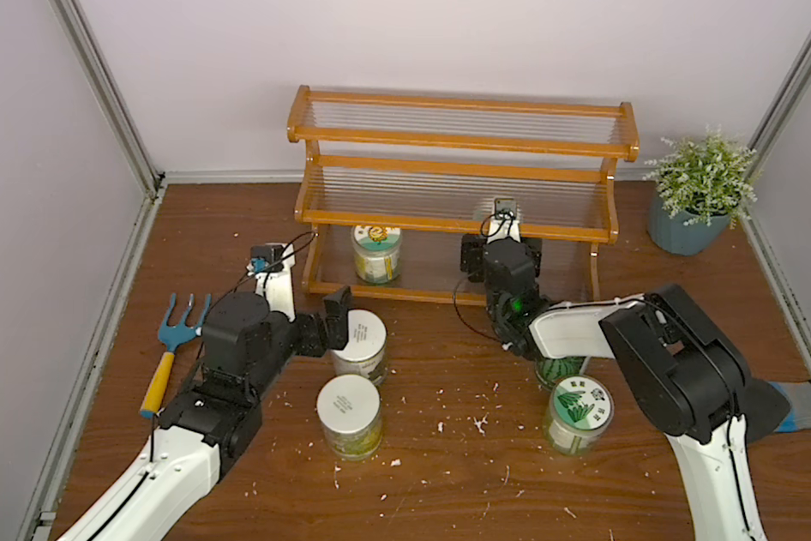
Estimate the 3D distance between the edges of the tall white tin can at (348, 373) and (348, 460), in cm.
12.0
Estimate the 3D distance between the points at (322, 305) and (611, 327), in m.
0.33
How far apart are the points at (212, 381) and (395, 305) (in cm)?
44.4
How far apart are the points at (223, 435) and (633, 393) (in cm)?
39.6
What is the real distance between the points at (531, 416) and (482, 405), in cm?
7.3
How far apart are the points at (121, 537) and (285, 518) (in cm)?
39.3
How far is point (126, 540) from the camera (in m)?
0.47
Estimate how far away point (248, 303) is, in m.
0.64
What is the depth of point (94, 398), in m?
0.96
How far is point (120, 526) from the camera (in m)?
0.48
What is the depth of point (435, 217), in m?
0.96
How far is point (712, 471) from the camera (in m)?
0.60
